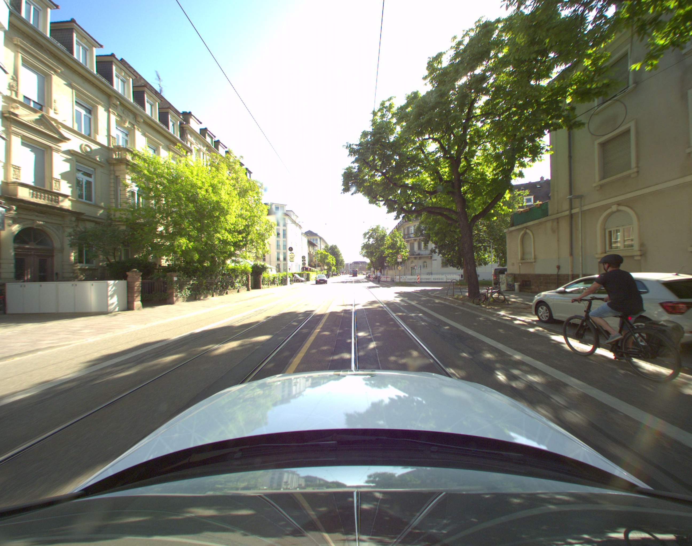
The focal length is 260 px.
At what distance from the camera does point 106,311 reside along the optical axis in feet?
33.8

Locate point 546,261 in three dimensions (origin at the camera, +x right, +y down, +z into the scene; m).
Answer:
(10.59, -0.55, 14.03)

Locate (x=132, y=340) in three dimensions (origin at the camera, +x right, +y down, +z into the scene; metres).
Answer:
(-5.33, 1.67, 6.31)

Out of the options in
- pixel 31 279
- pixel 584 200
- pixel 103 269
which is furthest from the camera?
pixel 103 269

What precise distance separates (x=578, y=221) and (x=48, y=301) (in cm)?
2297

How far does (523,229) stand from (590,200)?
4.55 meters

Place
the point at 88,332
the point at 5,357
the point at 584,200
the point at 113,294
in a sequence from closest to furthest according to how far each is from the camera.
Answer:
the point at 5,357, the point at 88,332, the point at 113,294, the point at 584,200

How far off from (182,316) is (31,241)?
11.6 metres

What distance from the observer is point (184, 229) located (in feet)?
53.0

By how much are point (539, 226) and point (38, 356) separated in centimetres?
1976

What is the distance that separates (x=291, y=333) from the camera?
22.3 feet

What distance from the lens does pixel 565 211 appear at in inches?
498

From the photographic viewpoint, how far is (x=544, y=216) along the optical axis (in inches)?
562

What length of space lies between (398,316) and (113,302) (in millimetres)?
11466

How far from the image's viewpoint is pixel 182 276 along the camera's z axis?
48.1 feet

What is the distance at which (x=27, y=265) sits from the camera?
1258 cm

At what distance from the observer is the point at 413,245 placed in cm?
4949

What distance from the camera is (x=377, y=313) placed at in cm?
975

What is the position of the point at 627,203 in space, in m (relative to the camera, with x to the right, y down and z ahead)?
(10.48, -2.55, 9.80)

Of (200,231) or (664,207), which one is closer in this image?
(664,207)

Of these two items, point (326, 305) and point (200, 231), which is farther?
point (200, 231)

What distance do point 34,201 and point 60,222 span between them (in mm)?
1711

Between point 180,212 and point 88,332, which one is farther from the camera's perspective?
point 180,212
